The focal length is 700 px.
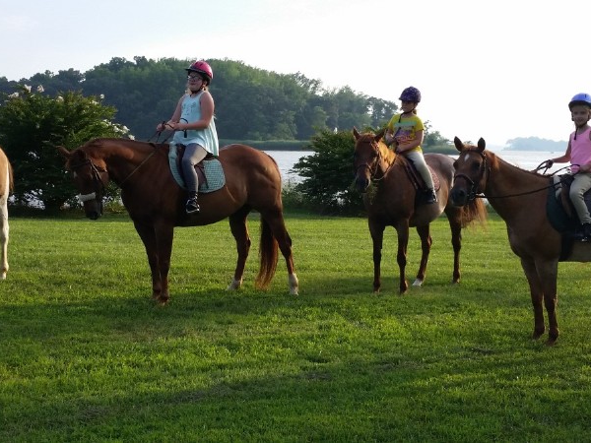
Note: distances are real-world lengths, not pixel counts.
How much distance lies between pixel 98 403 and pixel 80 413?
26 cm

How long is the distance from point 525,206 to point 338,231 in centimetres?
1128

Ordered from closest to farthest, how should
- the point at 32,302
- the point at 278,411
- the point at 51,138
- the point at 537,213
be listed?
the point at 278,411
the point at 537,213
the point at 32,302
the point at 51,138

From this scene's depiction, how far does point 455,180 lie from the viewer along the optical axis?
726 centimetres

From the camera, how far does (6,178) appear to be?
10.3 metres

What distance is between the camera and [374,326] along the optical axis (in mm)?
7944

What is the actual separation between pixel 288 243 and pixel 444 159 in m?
3.40

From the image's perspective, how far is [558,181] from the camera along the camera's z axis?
7.45 meters

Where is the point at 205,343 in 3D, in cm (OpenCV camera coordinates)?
(-91, 123, 706)

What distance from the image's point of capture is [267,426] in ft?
16.0

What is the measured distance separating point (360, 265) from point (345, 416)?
25.2ft

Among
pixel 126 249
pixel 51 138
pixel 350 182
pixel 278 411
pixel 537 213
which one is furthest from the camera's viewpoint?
pixel 350 182

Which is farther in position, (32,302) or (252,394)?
(32,302)

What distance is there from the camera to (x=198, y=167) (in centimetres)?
883

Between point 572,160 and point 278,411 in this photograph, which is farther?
point 572,160

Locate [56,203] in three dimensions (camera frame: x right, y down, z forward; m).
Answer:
(-7.18, -0.55, 20.73)

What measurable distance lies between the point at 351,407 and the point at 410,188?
209 inches

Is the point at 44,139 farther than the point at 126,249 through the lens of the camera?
Yes

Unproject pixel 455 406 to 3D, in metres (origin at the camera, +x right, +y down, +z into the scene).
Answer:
(1.21, 1.40, 5.39)

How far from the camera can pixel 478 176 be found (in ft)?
23.9

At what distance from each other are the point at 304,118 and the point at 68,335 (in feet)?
242

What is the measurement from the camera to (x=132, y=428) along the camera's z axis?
15.6 ft

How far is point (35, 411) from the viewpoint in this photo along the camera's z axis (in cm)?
501
